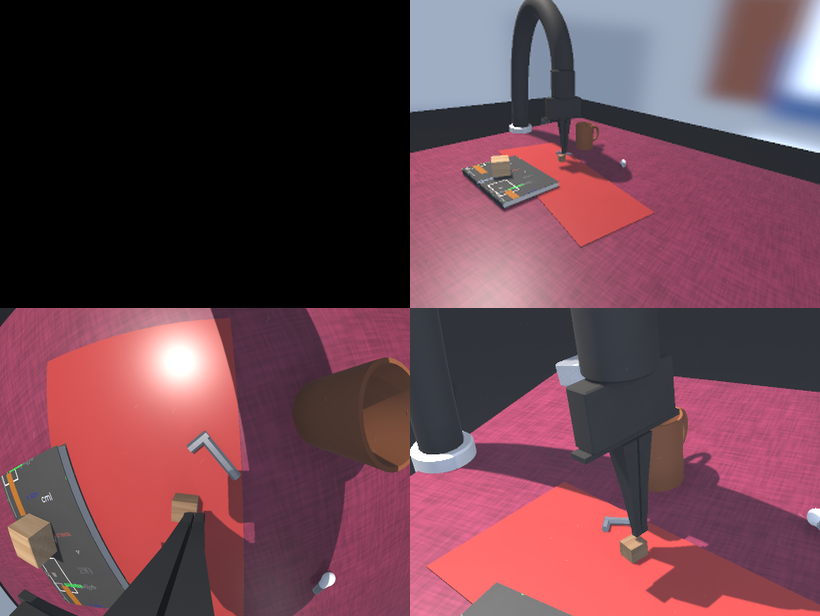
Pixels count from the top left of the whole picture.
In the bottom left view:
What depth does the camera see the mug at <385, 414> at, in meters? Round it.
0.10
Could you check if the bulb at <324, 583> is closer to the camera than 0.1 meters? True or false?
false
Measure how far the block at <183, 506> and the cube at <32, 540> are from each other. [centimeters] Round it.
18
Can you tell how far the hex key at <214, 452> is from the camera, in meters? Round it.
0.16
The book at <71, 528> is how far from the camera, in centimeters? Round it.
18
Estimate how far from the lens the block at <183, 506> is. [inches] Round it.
6
